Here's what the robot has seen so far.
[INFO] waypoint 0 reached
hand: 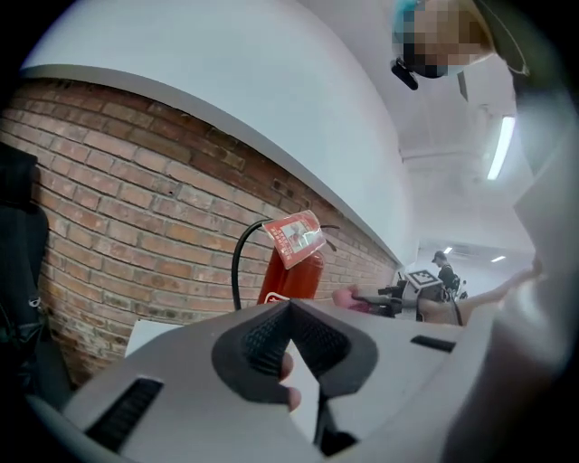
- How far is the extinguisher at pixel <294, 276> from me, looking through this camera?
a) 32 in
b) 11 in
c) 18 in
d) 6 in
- b
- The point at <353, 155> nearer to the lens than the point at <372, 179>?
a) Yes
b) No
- a
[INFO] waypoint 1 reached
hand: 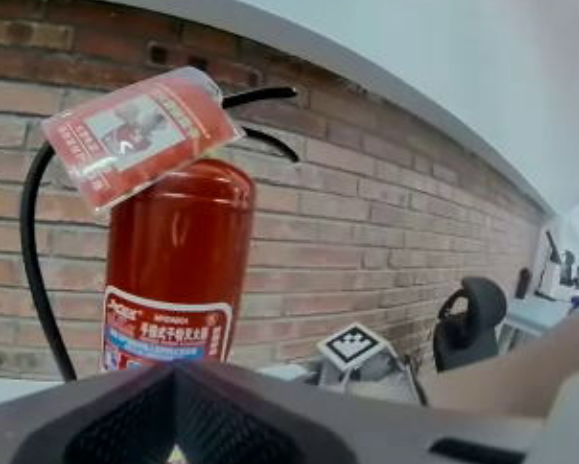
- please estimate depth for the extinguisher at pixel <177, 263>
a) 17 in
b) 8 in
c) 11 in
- b
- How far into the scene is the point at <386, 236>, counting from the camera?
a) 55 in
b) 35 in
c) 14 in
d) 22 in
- b
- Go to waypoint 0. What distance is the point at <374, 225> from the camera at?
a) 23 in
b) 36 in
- b
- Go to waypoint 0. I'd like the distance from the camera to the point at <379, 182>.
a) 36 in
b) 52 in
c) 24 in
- a
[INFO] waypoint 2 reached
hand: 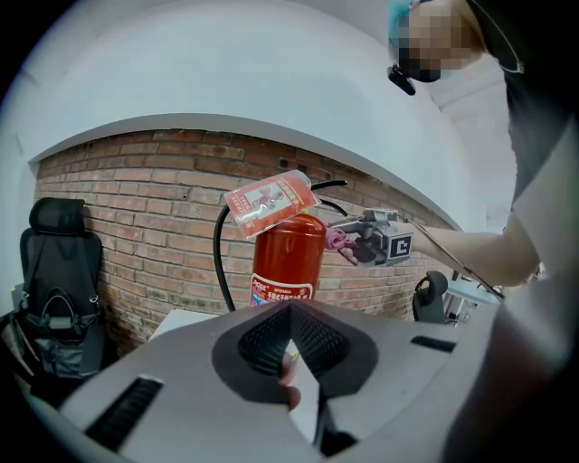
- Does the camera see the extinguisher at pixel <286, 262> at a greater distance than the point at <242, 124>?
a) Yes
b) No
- b
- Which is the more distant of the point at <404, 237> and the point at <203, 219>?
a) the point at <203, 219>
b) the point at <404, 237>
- a
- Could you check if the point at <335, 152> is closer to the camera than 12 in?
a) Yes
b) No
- b
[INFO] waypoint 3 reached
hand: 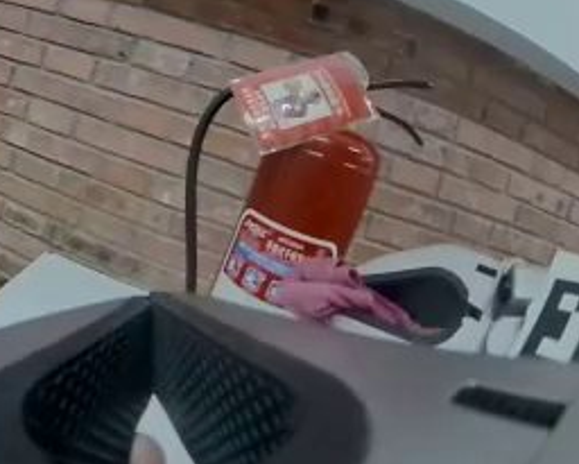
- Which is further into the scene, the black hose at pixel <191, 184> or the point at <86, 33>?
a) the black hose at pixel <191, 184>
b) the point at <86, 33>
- b
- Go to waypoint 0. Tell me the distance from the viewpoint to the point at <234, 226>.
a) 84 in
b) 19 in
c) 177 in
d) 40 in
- b
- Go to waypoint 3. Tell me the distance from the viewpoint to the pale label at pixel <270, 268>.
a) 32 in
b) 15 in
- b
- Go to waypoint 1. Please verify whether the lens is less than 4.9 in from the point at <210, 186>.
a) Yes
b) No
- b
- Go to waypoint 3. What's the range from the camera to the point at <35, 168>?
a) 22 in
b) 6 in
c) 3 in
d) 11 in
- a
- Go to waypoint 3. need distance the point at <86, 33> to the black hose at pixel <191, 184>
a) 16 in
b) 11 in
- a
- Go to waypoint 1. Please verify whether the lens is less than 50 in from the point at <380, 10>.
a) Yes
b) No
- a
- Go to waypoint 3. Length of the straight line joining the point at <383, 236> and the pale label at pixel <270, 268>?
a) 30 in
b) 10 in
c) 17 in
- c
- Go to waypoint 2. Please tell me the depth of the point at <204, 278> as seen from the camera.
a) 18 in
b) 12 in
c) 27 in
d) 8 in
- a
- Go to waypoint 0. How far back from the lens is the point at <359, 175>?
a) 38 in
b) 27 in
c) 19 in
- b
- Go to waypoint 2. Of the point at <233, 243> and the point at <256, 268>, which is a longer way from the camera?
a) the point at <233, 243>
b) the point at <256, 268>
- a
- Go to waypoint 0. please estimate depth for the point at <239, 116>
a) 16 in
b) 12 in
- b
